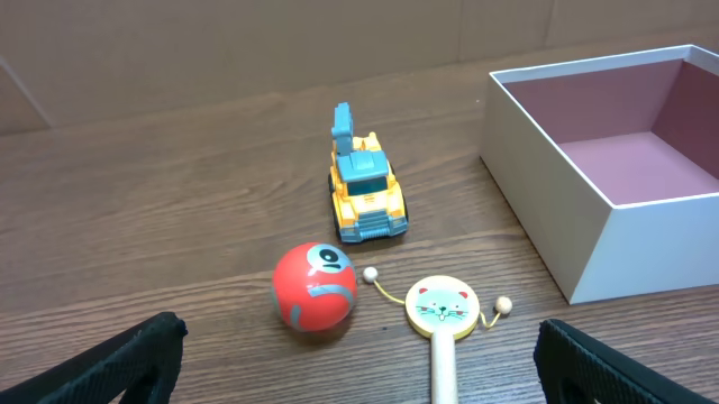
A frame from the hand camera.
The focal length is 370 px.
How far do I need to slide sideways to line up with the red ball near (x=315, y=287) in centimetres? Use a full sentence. The left/right displacement of the red ball near (x=315, y=287) relative to the tool tip is 2.8 cm to the left.
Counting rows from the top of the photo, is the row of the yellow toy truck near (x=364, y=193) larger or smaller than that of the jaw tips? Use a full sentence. The row number is smaller for the yellow toy truck near (x=364, y=193).
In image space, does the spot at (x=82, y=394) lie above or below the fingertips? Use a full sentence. In the picture, the spot at (x=82, y=394) is below the fingertips.
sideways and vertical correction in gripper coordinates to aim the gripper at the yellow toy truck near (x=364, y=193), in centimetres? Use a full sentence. Aligning the claw with the yellow toy truck near (x=364, y=193) in the gripper frame takes 0.3 cm to the right and 5.1 cm down.
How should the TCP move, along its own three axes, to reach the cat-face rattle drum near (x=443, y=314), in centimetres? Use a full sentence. In the gripper's own frame, the offset from the fingertips to the cat-face rattle drum near (x=443, y=314) is 5.6 cm to the right, 10.4 cm down and 11.8 cm forward.
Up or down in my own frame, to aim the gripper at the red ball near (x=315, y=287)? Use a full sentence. To aim directly at the red ball near (x=315, y=287), the end effector must shift, in its own frame, down.
